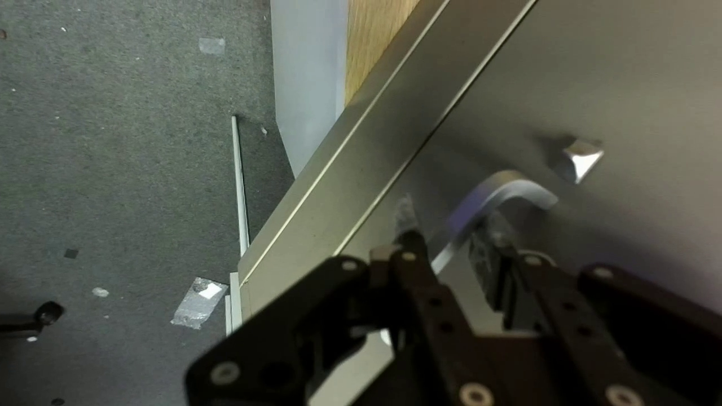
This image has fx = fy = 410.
Prompt: distance from camera to the spot at (249,324)? I need it in inches.
Response: 3.7

Prompt: Find the distance between the spot at (12,309) and the camera. I need it in inches.
Response: 54.7

Prompt: I'd like the distance from the camera to the spot at (83,121). I need it in inches.
Response: 43.6

Prompt: Along the viewing direction, how far away is the spot at (18,32)? I need it in inches.
Response: 37.9

